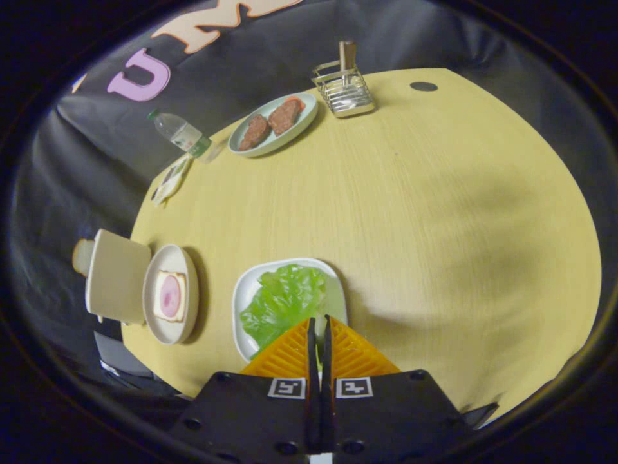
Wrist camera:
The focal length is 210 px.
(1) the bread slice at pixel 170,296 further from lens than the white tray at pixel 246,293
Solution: yes
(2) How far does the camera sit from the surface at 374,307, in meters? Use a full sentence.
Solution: The range from the camera to the surface at 374,307 is 0.181 meters.
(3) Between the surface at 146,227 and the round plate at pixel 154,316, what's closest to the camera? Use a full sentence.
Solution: Depth-wise, of the surface at 146,227 and the round plate at pixel 154,316, the nearer is the round plate at pixel 154,316.
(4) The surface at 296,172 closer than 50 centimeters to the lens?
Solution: yes
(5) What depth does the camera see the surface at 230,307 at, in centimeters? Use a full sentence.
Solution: In camera coordinates, the surface at 230,307 has a depth of 25.9 centimeters.
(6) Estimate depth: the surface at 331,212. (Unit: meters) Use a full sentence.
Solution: Seen from the camera, the surface at 331,212 lies at a depth of 0.255 meters.
